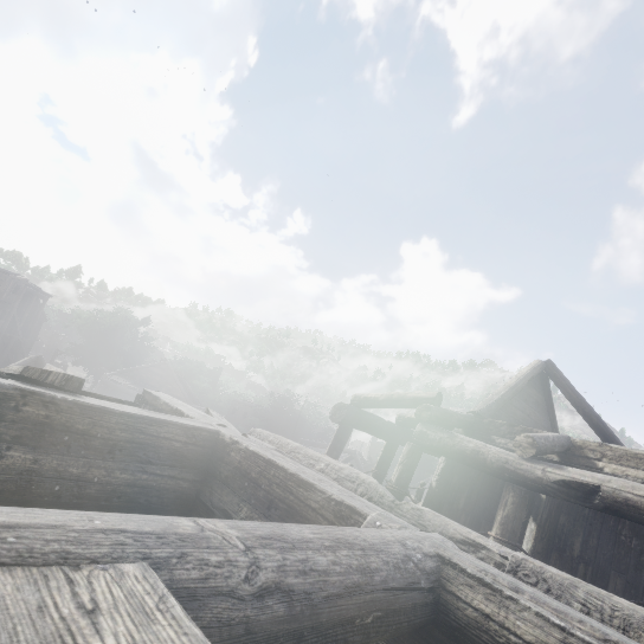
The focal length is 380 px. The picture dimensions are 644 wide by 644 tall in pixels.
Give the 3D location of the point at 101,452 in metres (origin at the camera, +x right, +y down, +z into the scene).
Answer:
(-1.83, 1.09, 3.14)

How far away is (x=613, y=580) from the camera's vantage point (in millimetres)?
7344

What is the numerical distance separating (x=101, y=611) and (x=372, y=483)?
4.69 meters

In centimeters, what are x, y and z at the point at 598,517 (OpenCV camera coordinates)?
(550, 392, 784)

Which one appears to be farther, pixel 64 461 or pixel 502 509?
pixel 502 509

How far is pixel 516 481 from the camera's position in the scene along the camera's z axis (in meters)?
7.08

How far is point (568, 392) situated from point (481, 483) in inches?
258

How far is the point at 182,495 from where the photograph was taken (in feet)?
11.9

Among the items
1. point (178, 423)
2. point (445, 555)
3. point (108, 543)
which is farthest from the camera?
point (178, 423)

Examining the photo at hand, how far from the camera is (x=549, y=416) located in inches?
598

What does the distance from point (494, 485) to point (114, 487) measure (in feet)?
29.1

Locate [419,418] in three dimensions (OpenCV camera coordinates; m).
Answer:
(2.24, 2.24, 8.89)

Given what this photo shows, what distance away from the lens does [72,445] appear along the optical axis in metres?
2.98

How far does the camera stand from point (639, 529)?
7382 mm

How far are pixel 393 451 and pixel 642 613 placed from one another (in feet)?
29.5

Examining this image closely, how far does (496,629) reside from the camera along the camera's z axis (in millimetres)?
1844

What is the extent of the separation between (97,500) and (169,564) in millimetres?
2684

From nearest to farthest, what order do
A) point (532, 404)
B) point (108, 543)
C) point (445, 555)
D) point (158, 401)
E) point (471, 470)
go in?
1. point (108, 543)
2. point (445, 555)
3. point (158, 401)
4. point (471, 470)
5. point (532, 404)

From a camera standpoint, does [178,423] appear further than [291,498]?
Yes

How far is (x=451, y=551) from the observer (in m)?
2.24

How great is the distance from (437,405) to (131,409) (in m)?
7.34

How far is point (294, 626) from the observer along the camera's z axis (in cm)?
126

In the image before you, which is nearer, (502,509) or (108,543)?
(108,543)
